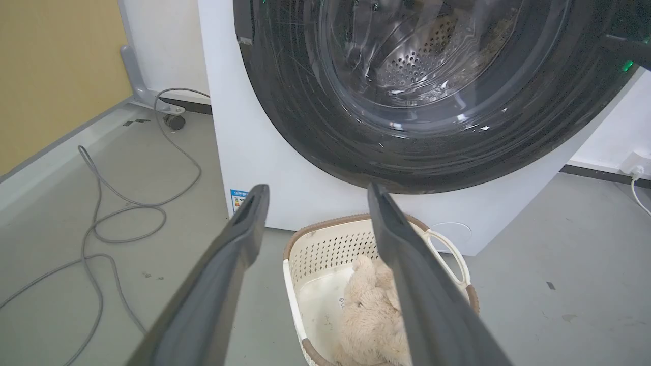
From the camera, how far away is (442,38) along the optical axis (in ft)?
1.192

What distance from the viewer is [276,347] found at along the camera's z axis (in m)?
0.450

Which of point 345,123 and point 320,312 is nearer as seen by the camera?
point 345,123

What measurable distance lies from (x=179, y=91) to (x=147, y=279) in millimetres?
745

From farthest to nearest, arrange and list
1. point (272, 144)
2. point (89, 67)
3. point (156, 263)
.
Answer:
1. point (89, 67)
2. point (156, 263)
3. point (272, 144)

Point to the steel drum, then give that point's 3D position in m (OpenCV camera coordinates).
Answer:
(406, 66), at (0.133, -0.177, 0.392)

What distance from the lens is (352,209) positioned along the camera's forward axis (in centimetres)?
53.5

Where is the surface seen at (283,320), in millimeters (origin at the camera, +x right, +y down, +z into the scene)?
(-79, 281, 487)

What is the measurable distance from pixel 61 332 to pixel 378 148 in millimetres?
650

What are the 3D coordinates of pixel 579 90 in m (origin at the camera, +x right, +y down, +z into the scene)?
(0.342, -0.118, 0.312)

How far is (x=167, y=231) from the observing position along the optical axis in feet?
1.977

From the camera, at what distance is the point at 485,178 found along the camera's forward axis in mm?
414

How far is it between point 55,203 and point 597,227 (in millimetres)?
1660

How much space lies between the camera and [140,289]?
19.47 inches

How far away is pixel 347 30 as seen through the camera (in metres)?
0.348

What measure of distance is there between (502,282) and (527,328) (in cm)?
10.9

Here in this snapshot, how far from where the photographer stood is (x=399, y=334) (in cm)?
33.9
